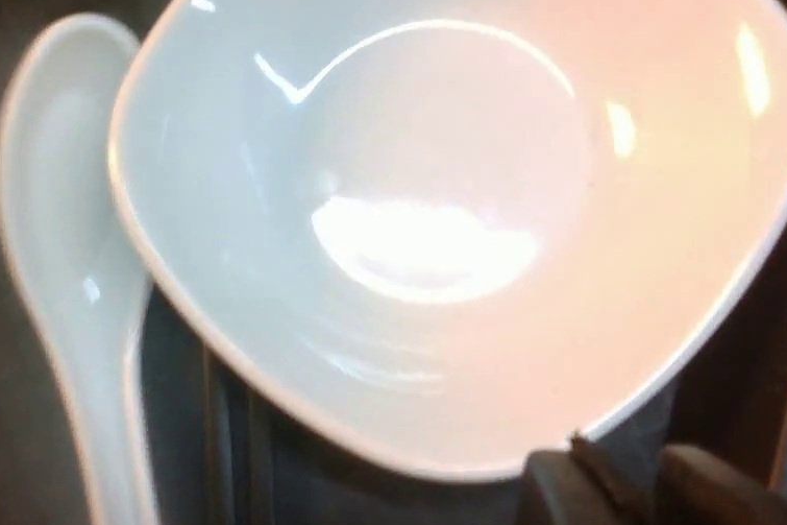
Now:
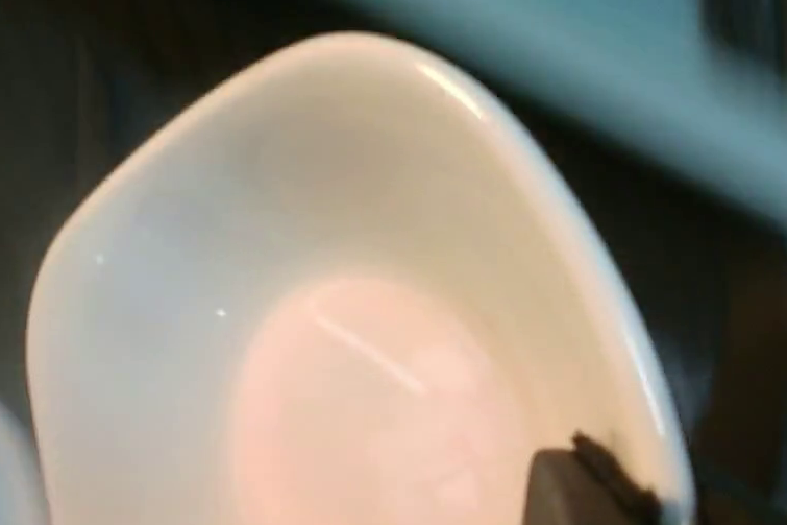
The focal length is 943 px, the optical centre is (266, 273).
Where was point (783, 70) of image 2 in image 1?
out of view
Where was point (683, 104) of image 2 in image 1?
out of view
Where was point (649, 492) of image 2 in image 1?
on the gripper
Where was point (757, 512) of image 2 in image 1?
on the gripper
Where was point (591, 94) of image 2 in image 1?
out of view
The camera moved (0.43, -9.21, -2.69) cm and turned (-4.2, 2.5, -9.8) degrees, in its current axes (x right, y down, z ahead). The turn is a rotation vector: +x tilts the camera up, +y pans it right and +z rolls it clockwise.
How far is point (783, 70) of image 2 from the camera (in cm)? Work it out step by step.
Same point in image 1: out of view, so can't triangulate
Estimated depth: about 26.2 cm
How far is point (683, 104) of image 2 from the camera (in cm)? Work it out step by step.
Same point in image 1: out of view, so can't triangulate
Estimated depth: about 26.1 cm
